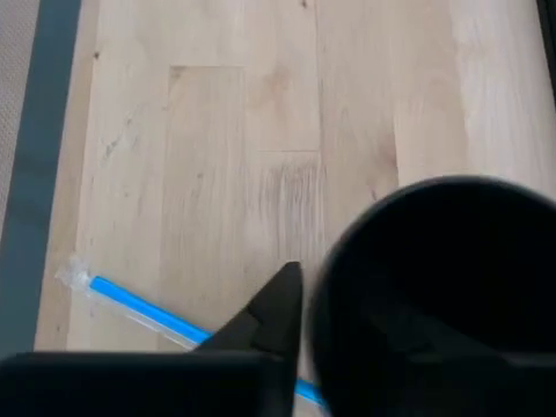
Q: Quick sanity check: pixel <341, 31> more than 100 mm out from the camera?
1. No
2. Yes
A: 2
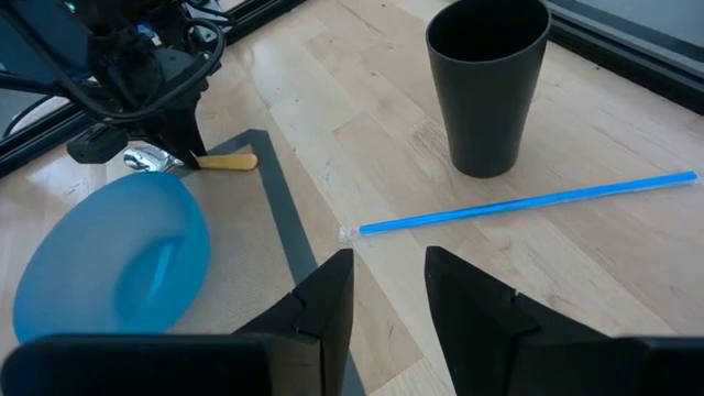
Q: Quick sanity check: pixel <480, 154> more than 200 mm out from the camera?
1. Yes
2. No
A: 1
